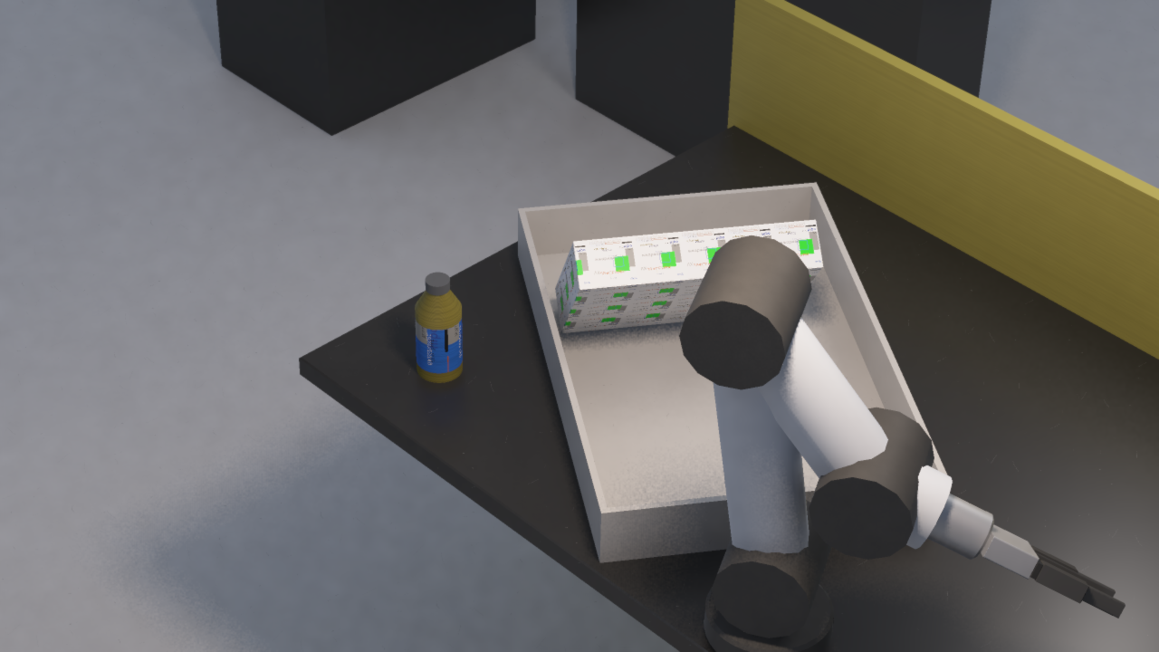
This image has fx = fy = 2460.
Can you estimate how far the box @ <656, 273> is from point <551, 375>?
0.20 meters.

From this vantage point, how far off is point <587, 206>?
3.21 meters.

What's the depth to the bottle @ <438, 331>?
2.99 meters.

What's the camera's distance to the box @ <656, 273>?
2.94 meters.

